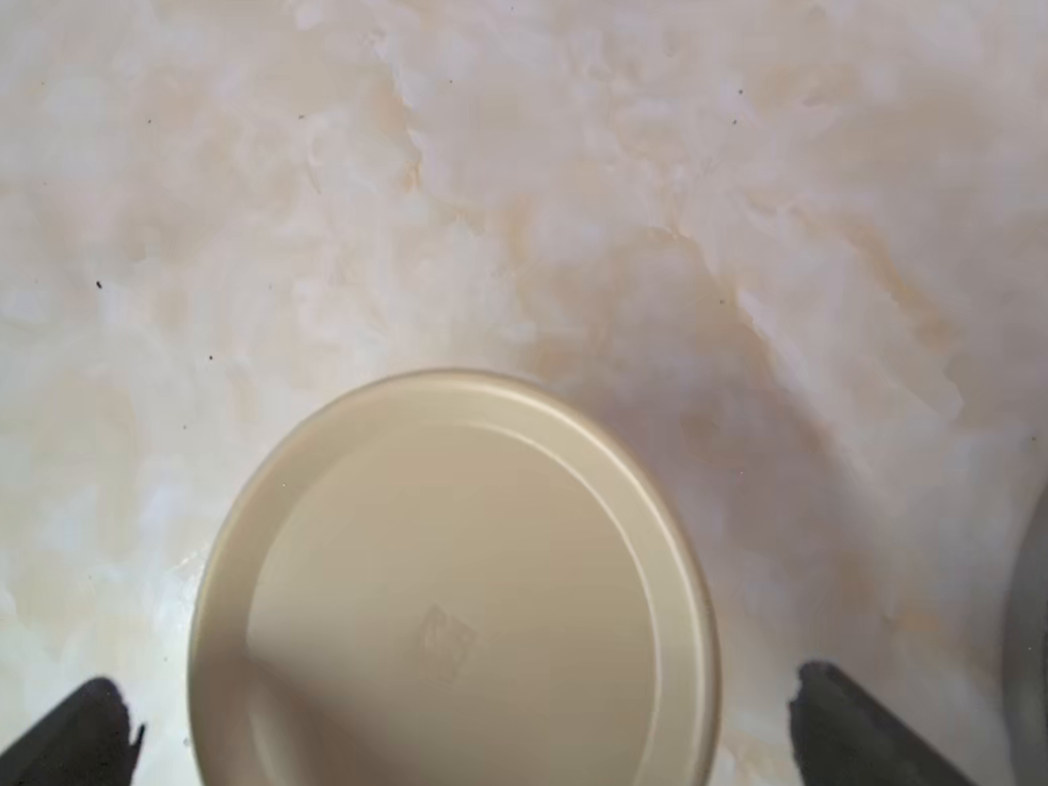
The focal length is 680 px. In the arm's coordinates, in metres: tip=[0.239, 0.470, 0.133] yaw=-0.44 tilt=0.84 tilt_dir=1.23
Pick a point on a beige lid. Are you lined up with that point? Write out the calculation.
Beige lid: at (455, 640)
Where the gripper would land, going straight down: (466, 711)
Gap right in the picture ≈ -0.002 m
Gap up in the picture ≈ 0.008 m
Picture right, in the arm's axes = (cos(yaw), sin(yaw)) = (cos(-0.44), sin(-0.44)) = (0.905, -0.426)
Picture up, in the arm's axes = (-sin(yaw), cos(yaw)) = (0.426, 0.905)
Move = gap right * picture right + gap up * picture up = -0.002 * (0.905, -0.426) + 0.008 * (0.426, 0.905) = (0.002, 0.008) m
Target = tip + move = (0.239, 0.470) + (0.002, 0.008) = (0.241, 0.478) m
Distance to move = sqrt(0.002^2 + 0.008^2) = 0.008 m
Lined up (within 0.02 m)? 0.008 < 0.02, so yes
